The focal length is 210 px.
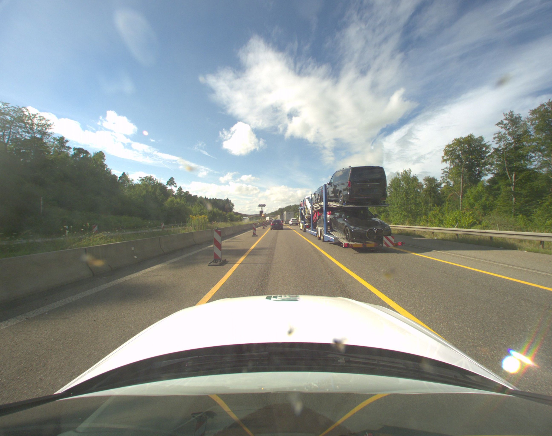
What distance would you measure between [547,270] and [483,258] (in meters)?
1.57

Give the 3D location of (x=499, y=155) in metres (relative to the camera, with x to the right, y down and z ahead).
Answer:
(54.23, -14.95, 51.08)

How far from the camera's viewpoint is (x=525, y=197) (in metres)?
49.1

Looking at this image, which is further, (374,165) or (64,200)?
(64,200)

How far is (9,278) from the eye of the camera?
4.18 m

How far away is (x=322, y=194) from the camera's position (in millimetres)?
13524

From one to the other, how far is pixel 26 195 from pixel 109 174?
33.5m

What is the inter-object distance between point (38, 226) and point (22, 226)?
1.14 metres

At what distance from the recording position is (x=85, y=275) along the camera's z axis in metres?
5.61

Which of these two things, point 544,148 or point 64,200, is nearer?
point 64,200

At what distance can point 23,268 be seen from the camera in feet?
14.5

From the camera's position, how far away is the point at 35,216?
23652 mm

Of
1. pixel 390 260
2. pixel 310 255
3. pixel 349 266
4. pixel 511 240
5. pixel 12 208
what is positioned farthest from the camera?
pixel 12 208

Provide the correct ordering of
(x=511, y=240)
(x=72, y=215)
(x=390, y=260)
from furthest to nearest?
(x=72, y=215) > (x=511, y=240) > (x=390, y=260)

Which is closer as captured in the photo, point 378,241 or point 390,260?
point 390,260

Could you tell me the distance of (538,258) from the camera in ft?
22.4

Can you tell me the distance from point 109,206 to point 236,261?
3829cm

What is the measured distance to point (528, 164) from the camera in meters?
49.2

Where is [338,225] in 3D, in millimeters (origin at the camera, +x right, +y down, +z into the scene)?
(3413, 472, 11918)

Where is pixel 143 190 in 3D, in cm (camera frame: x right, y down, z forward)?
(-4936, -937, 7500)

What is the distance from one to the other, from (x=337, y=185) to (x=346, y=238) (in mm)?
3431

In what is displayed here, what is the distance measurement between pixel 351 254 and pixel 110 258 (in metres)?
8.53

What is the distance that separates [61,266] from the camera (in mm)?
5167
